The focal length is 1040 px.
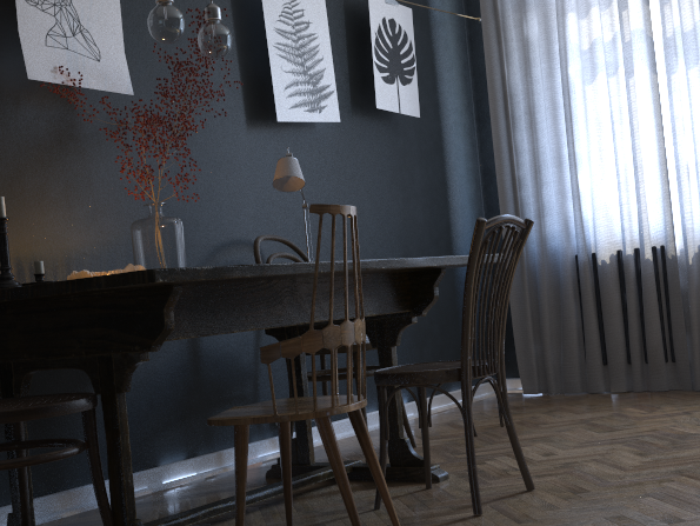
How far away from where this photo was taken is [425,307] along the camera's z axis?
3.41 metres

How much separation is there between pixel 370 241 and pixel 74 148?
1813mm

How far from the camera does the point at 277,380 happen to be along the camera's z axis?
4399mm

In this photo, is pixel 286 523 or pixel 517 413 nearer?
pixel 286 523

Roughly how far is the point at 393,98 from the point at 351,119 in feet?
0.90

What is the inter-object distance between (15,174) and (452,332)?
2.84 meters

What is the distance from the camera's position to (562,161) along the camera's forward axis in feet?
18.4

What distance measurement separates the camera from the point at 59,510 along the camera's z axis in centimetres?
339

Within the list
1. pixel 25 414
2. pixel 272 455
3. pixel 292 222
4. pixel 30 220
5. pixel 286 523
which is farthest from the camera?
pixel 292 222

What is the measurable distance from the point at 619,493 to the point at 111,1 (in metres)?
2.38

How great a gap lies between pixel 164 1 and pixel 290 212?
5.34 ft

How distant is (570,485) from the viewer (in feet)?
10.3

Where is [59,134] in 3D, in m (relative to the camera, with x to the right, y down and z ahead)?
(-1.00, -0.44, 3.58)

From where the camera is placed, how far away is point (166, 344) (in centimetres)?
390

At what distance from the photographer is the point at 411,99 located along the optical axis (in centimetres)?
531

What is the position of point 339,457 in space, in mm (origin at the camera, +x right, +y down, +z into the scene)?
(-25, 449, 2407)

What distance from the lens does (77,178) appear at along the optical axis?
363cm

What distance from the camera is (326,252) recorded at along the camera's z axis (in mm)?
4776

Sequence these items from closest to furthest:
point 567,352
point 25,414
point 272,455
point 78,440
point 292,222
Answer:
1. point 25,414
2. point 78,440
3. point 272,455
4. point 292,222
5. point 567,352

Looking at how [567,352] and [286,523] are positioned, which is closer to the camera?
[286,523]

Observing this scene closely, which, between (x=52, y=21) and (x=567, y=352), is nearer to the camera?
(x=52, y=21)

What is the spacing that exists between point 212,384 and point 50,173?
1063 mm

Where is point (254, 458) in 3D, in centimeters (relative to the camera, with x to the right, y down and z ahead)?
(-38, 79, 419)
